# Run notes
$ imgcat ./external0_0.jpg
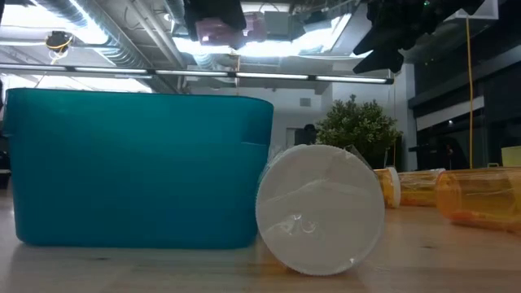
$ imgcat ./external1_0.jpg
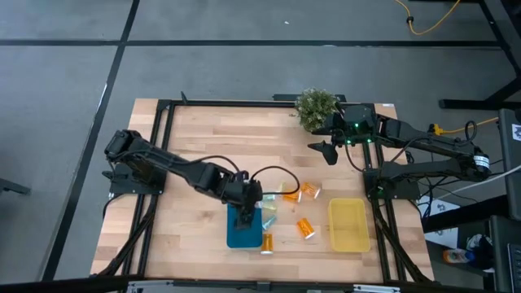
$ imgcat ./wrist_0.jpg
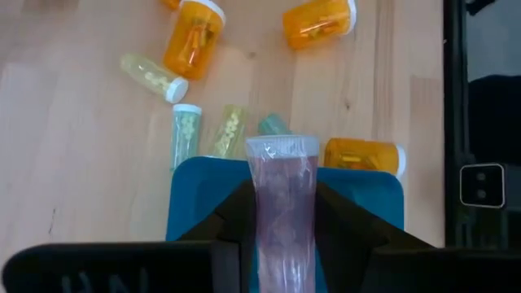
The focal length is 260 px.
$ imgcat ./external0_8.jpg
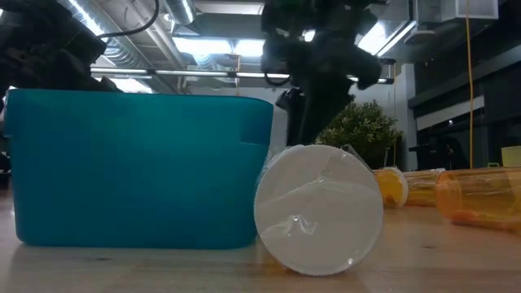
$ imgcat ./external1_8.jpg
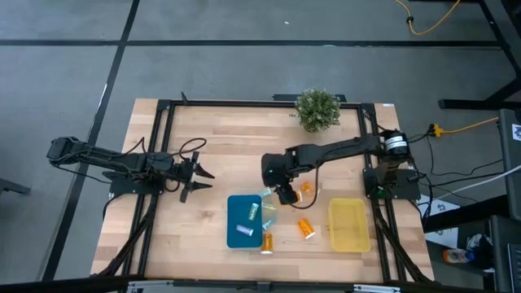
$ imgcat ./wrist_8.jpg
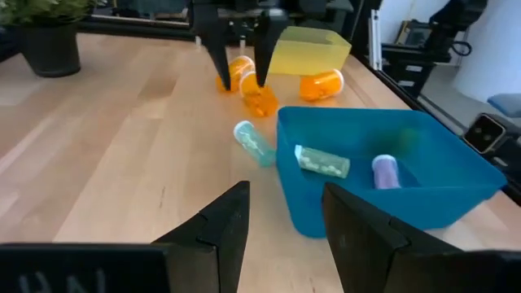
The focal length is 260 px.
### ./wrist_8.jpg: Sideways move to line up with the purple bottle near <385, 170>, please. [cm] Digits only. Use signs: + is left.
-12

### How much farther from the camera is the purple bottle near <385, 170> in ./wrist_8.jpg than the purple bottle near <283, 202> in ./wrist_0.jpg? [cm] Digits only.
19

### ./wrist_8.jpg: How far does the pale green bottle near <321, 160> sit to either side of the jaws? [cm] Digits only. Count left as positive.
-5

